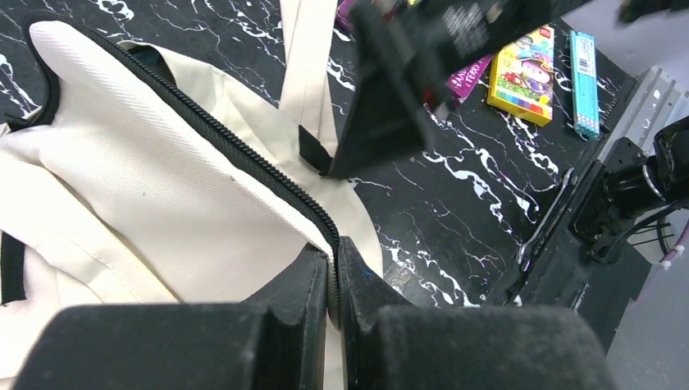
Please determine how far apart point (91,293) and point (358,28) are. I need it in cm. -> 21.9 cm
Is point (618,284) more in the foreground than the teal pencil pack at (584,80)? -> yes
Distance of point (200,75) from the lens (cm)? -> 30.9 cm
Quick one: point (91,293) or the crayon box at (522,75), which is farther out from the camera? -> the crayon box at (522,75)
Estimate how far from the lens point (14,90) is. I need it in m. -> 0.333 m
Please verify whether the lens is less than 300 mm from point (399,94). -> yes
